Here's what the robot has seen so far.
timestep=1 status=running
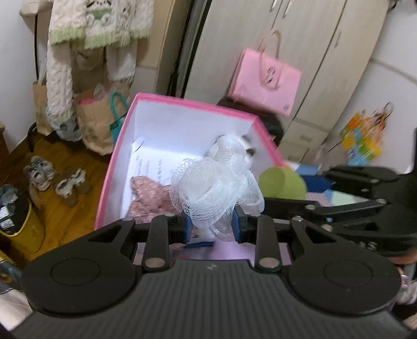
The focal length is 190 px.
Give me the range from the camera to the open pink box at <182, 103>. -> 29.1 cm
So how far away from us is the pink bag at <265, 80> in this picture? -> 85.1 cm
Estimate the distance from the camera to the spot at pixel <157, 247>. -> 7.1 cm
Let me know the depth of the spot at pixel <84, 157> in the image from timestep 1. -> 103.9 cm
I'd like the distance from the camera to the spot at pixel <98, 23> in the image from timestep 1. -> 48.7 cm
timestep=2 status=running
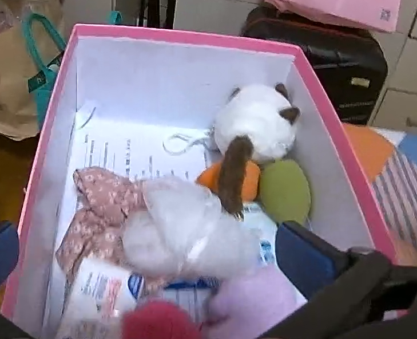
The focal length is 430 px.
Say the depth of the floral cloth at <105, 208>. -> 29.6 cm
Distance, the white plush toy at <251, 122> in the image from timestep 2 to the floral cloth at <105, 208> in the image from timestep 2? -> 13.6 cm
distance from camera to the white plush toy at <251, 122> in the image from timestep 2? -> 34.6 cm
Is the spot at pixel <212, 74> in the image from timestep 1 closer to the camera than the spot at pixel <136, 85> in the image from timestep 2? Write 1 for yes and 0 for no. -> 0
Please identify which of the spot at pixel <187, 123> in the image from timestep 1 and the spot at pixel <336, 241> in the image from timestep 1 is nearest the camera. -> the spot at pixel <336, 241> in the image from timestep 1
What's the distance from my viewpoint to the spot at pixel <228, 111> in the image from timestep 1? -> 31.3 cm
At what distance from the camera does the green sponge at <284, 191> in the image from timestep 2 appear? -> 33.5 cm
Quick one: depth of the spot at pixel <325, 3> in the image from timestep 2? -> 89.5 cm
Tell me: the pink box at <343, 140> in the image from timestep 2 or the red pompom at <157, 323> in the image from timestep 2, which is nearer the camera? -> the red pompom
